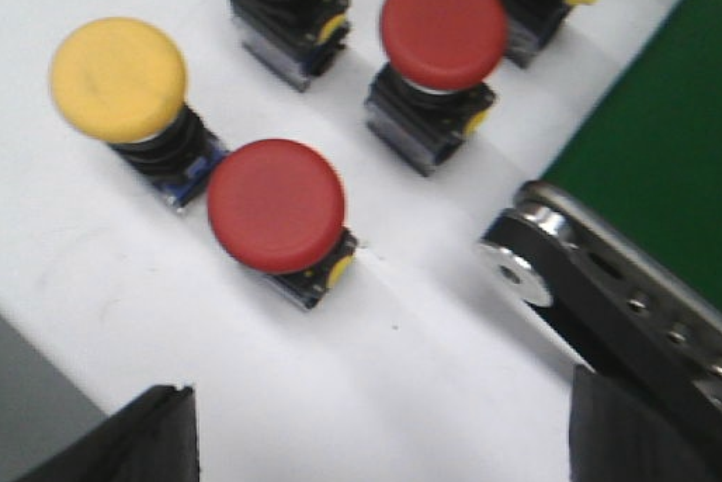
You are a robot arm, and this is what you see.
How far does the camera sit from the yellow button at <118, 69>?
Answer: 19.6 centimeters
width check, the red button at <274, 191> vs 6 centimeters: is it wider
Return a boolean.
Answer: False
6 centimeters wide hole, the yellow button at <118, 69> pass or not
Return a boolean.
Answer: True
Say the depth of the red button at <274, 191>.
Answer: 19.0 centimeters
